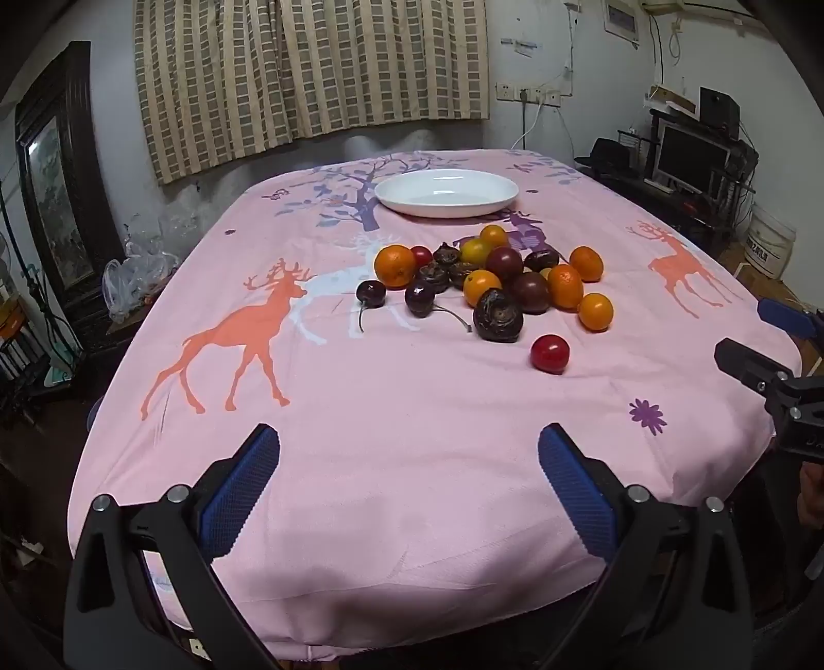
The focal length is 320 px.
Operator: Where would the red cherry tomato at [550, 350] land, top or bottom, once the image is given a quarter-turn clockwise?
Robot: bottom
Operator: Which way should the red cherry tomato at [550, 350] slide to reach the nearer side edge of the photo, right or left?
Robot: right
